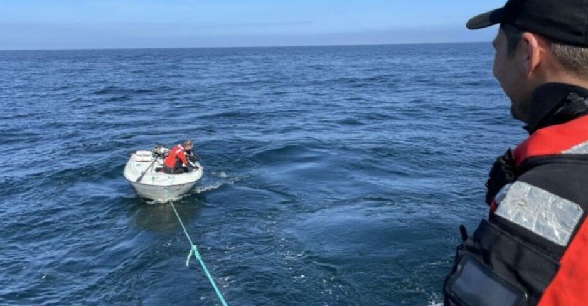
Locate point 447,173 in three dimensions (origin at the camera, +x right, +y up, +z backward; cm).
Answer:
(593, -79, -1814)

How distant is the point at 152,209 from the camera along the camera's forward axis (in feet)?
48.8

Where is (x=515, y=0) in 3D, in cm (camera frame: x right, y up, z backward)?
(75, 51, -159)

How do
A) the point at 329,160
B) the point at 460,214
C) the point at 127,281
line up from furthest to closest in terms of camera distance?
the point at 329,160
the point at 460,214
the point at 127,281

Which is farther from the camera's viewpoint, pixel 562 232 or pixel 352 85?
pixel 352 85

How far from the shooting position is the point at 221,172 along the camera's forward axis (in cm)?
1908

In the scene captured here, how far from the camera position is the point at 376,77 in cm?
5714

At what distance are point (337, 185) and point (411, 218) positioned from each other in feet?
12.9

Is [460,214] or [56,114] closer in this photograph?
[460,214]

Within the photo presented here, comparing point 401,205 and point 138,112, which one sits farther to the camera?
point 138,112

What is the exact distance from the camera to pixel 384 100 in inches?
1501

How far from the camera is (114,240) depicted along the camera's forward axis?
13001 millimetres

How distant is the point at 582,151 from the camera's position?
51.1 inches

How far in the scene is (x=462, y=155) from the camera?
20770mm

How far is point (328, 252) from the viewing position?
1137cm

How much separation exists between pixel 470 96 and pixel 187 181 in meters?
30.2

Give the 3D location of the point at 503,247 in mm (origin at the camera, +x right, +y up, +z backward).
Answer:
(570, -257, -1279)

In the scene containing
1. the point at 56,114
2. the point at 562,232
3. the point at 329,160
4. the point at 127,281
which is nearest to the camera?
the point at 562,232

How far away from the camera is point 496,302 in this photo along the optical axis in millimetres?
1286

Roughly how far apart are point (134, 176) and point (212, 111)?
19241 mm

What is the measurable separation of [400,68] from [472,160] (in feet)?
178

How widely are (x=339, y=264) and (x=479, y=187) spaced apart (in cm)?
789

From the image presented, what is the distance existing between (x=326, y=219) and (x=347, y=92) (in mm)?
31745
